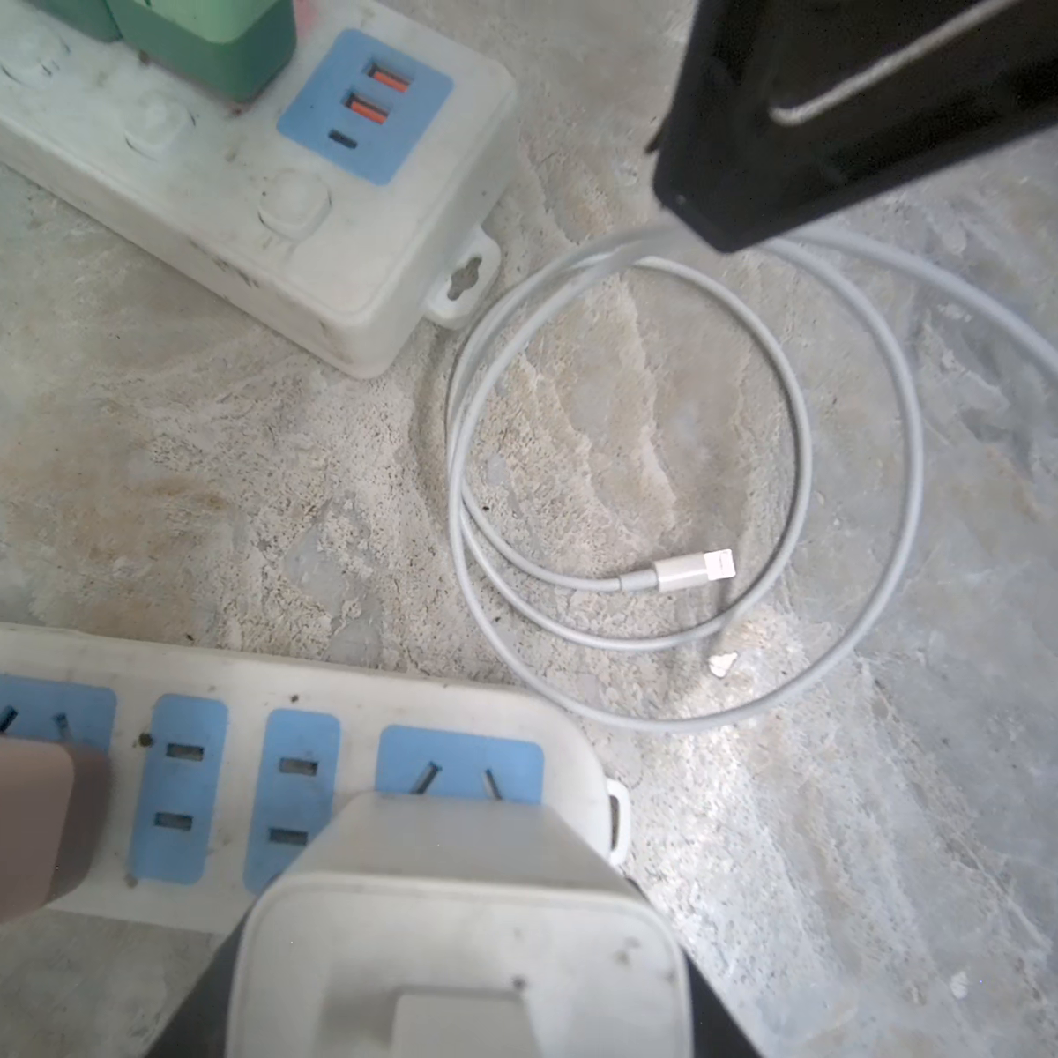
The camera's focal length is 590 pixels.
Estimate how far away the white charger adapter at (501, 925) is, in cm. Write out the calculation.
Actual span ~ 4.5 cm
Edge pixels: (245, 925), (669, 925)
Apparent span = 669 - 245 = 424 px
Distance = focal length * actual span / apparent span = 590 * 4.5 / 424 = 6.3 cm
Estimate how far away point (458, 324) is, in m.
0.165
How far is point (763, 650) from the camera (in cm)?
14.8
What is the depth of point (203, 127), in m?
0.150
